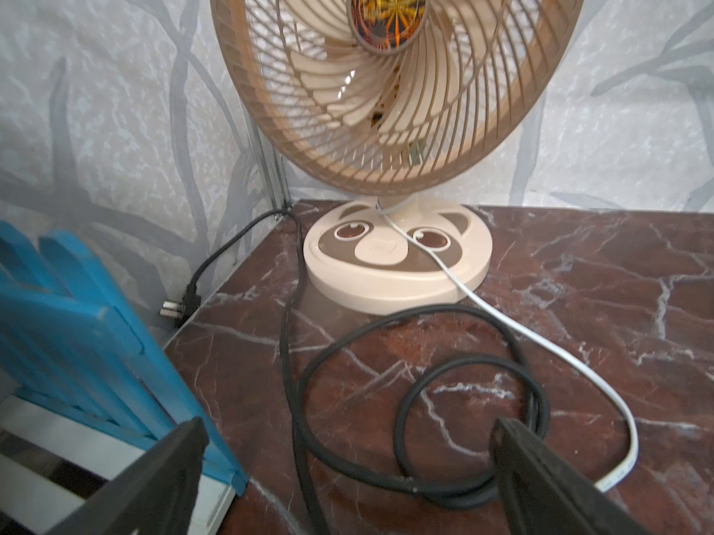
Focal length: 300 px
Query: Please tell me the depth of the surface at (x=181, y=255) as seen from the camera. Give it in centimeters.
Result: about 37.4 cm
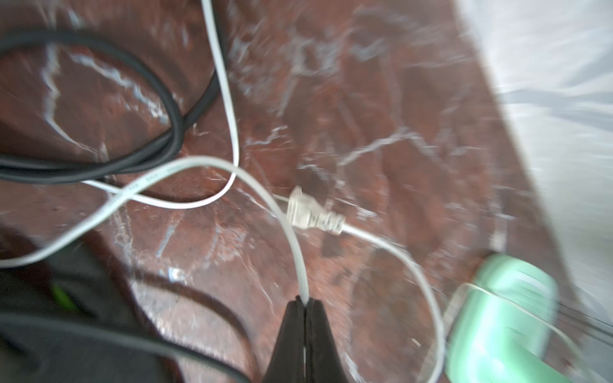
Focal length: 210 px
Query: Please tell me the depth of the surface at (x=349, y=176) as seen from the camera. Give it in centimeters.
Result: about 20.0 cm
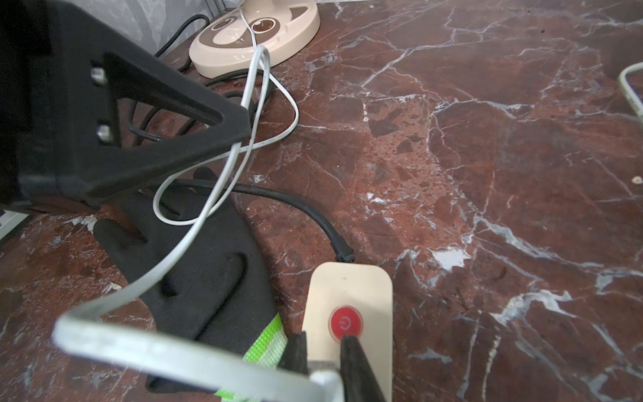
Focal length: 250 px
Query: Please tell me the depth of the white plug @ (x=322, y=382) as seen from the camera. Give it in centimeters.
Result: about 7.0 cm
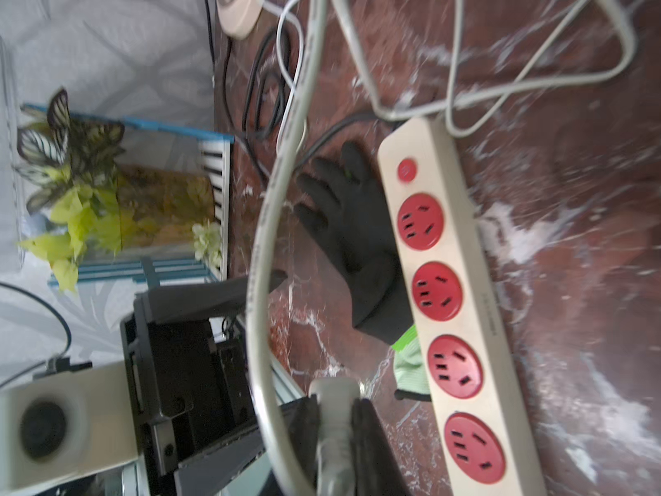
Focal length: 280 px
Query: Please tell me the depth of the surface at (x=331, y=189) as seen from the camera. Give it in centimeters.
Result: about 29.3 cm
